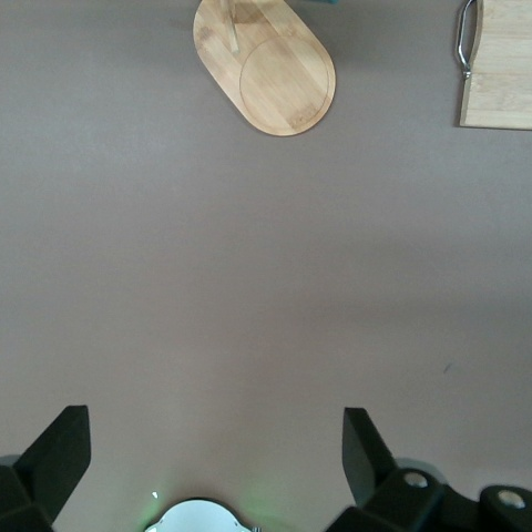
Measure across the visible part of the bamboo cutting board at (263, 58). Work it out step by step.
Real span ≈ 13.4 cm
Edge pixels: (224, 90), (304, 26)
Apparent span = √((304 − 224)² + (90 − 26)²) = 102 px
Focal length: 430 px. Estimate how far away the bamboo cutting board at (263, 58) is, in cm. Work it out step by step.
Distance from the camera = focal length × real span ÷ apparent span = 430 × 13.4 ÷ 102 = 56.5 cm
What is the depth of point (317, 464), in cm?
70.3
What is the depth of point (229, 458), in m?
0.704
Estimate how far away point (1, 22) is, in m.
0.577
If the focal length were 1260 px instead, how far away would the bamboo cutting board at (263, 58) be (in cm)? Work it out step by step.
Distance from the camera = focal length × real span ÷ apparent span = 1260 × 13.4 ÷ 102 = 165.5 cm
